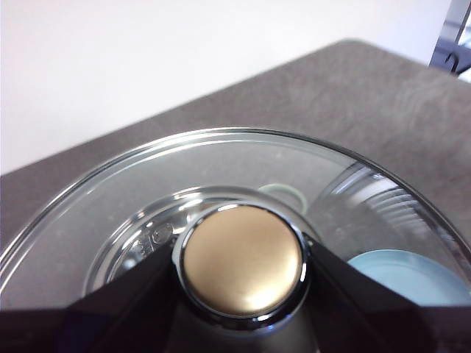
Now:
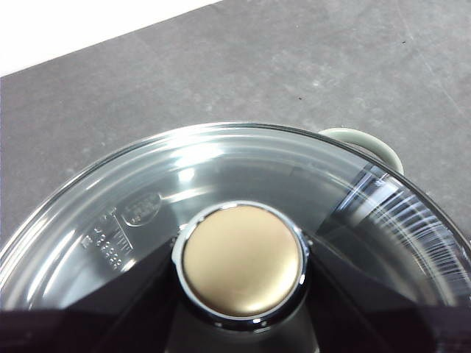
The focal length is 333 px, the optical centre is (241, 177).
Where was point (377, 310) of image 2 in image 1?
on the gripper
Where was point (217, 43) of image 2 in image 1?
[210, 124]
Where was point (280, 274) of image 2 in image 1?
moved
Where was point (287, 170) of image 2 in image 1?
hidden
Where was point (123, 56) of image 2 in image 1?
[143, 136]
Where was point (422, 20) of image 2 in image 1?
[359, 101]
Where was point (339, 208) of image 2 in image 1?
hidden
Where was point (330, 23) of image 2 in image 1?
[292, 107]
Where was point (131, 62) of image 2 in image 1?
[149, 140]
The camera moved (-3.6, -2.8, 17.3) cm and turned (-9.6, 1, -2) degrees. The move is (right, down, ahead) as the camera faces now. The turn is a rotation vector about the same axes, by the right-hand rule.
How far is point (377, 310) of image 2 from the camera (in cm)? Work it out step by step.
Match in image 1: it moves with the camera, so can't triangulate
Estimated depth ≈ 7.7 cm
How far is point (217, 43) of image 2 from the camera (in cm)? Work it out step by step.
Match in image 1: (210, 124)
Lens distortion: small
With the camera's turn undone = (210, 124) rotated by (9.6, -1, 2) degrees = (206, 63)
Disparity in y = 63 - 43 = 20 px
Pixels from centre = 63 - 177 = -114 px
Depth = (focal length × move down - pixels from centre × move ahead) / disparity = (333 × (-2.8) - (-114) × 17.3) / 20 = (-932.4 - (-1972.2)) / 20 = 1039.8 / 20 = 52.0 cm
